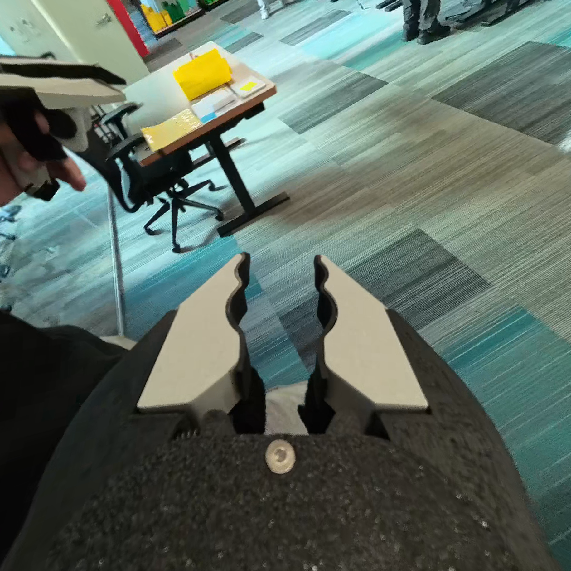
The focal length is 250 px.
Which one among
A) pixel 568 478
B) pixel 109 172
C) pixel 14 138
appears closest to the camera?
pixel 14 138

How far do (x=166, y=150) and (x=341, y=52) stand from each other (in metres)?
2.76

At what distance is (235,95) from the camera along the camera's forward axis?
127.1 cm

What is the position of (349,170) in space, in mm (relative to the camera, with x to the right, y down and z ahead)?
(458, -828, 1790)

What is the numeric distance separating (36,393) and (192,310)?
224 mm

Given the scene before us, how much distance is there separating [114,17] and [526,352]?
4198 millimetres

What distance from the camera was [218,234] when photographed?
1781 millimetres

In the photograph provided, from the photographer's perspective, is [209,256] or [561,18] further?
[561,18]

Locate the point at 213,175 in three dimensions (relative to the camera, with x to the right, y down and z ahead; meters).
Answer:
(-0.638, -0.990, 2.236)

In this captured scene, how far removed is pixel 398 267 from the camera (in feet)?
4.33

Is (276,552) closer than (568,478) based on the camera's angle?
Yes

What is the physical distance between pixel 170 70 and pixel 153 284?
1.53 m

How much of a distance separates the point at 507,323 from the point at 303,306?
884mm

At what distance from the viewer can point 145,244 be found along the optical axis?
1986 millimetres

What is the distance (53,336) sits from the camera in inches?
10.24

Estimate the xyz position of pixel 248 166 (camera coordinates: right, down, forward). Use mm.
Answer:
(-313, -1027, 2149)

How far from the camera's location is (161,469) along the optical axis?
0.158ft

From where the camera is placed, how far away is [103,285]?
1.86m

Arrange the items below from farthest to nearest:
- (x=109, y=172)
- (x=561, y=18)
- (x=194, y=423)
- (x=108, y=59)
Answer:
(x=108, y=59) → (x=561, y=18) → (x=109, y=172) → (x=194, y=423)

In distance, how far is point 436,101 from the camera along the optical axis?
191.3 cm

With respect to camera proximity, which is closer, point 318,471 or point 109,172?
point 318,471

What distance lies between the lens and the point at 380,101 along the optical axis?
6.922ft

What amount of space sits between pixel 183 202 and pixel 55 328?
175.3cm
